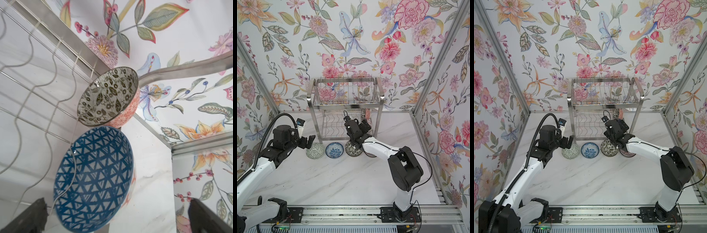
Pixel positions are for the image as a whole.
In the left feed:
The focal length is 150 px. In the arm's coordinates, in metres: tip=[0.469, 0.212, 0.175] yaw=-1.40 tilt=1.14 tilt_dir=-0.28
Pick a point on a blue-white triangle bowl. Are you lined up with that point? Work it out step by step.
Blue-white triangle bowl: at (93, 178)
Spot straight below the gripper: (33, 208)
Error right in the image ≈ 0.058 m
Error up in the image ≈ 0.036 m
Image right, in the arm's axes = (cos(yaw), sin(yaw)) = (cos(-1.40), sin(-1.40)) = (0.170, -0.985)
Image up, in the arm's axes = (-sin(yaw), cos(yaw)) = (0.985, 0.170)
Move = error right × image right + error up × image up = 0.058 × (0.170, -0.985) + 0.036 × (0.985, 0.170) = (0.045, -0.051) m
Target = tip + move = (0.469, 0.212) + (0.045, -0.051) = (0.514, 0.161) m
Length of the move = √(0.045² + (-0.051)²) = 0.068 m
Lined up (within 0.02 m)? 0.068 ≥ 0.02, so no
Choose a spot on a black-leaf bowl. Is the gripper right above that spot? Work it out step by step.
Black-leaf bowl: at (108, 95)
Spot straight below the gripper: (33, 208)
Error right in the image ≈ 0.077 m
Error up in the image ≈ 0.187 m
Image right, in the arm's axes = (cos(yaw), sin(yaw)) = (cos(-1.40), sin(-1.40)) = (0.170, -0.985)
Image up, in the arm's axes = (-sin(yaw), cos(yaw)) = (0.985, 0.170)
Move = error right × image right + error up × image up = 0.077 × (0.170, -0.985) + 0.187 × (0.985, 0.170) = (0.197, -0.044) m
Target = tip + move = (0.469, 0.212) + (0.197, -0.044) = (0.666, 0.168) m
Length of the move = √(0.197² + (-0.044)²) = 0.202 m
Lined up (within 0.02 m)? 0.202 ≥ 0.02, so no
